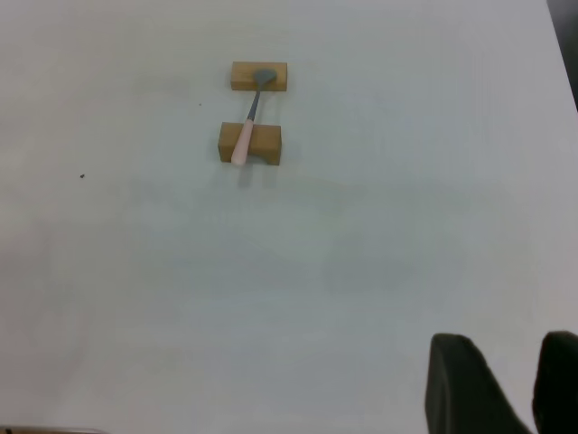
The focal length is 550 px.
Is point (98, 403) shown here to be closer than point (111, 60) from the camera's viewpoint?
Yes

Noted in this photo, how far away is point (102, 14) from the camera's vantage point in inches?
28.07

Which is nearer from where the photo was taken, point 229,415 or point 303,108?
point 229,415

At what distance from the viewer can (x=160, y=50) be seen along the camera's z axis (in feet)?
2.237

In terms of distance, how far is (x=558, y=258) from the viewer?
54.1 cm

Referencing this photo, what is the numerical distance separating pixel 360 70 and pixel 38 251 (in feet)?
1.354

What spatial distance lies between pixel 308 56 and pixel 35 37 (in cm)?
34.2

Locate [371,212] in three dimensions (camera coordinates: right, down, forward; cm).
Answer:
(9.0, -1.0, 56.8)

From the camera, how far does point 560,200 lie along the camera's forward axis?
57.4 cm

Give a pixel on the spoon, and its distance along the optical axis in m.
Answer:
(247, 135), 0.575 m

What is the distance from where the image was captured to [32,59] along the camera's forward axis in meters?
0.675

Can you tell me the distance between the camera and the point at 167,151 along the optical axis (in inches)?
23.88

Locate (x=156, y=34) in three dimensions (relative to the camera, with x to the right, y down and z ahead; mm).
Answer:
(-160, -235, 694)

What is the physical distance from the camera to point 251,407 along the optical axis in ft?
1.547

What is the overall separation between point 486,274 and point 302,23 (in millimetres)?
390

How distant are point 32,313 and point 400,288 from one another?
1.131ft

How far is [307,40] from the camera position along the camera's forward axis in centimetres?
69.0
